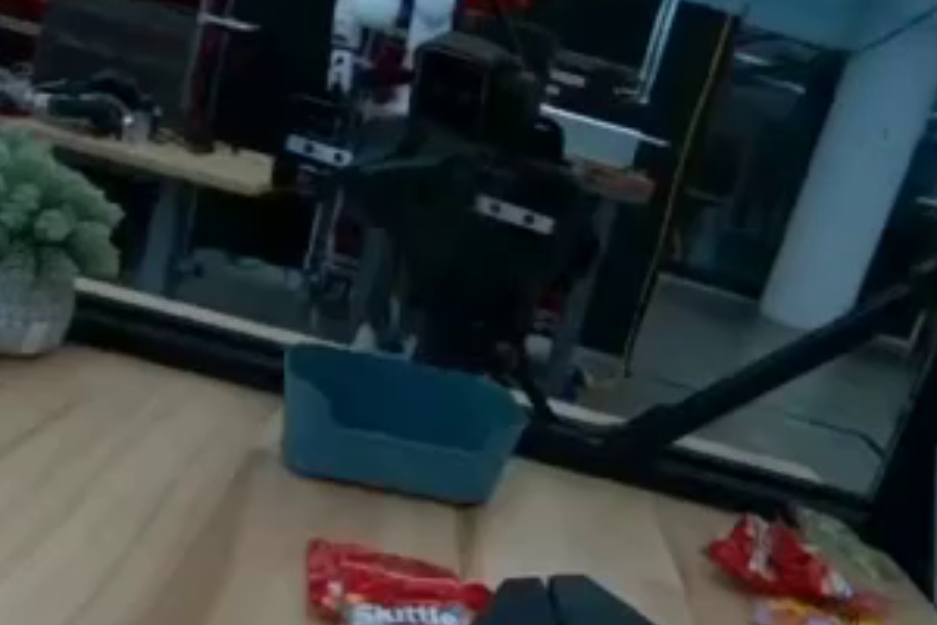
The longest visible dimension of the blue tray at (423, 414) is 14 cm.
